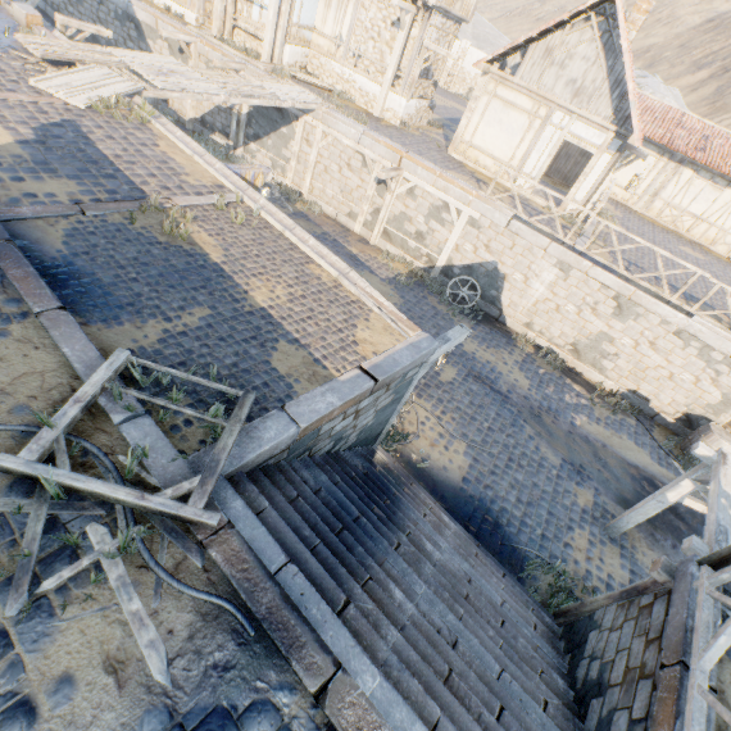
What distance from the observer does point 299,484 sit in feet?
16.3

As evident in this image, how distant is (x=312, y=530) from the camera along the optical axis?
14.5ft

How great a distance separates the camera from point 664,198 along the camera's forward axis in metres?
20.9

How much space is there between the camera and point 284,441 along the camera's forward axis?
457cm

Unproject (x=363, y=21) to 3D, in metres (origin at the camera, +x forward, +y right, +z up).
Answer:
(16.14, -0.08, 13.64)

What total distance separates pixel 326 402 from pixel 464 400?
691 cm

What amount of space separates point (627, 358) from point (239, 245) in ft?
41.4

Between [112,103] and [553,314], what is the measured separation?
13551 millimetres

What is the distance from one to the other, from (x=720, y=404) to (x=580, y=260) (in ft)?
20.2

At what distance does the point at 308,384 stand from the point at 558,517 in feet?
24.0

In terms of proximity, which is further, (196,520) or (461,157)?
(461,157)

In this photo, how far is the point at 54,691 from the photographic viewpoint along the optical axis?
2.60 m

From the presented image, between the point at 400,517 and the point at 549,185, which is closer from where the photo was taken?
the point at 400,517

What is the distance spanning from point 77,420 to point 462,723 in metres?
4.29

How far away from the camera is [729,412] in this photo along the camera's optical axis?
12603 mm

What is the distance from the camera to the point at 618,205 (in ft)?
69.5

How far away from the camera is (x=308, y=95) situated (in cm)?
1461

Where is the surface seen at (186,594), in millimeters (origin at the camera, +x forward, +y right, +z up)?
(3157, -1367, -1751)

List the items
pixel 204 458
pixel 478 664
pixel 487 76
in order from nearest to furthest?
pixel 204 458, pixel 478 664, pixel 487 76

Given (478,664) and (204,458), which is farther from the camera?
(478,664)

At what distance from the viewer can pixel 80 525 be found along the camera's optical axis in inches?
129

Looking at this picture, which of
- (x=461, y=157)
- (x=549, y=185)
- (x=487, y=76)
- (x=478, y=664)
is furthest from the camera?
(x=549, y=185)

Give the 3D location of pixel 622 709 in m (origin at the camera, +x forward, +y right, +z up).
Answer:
(4.48, 2.79, -3.74)
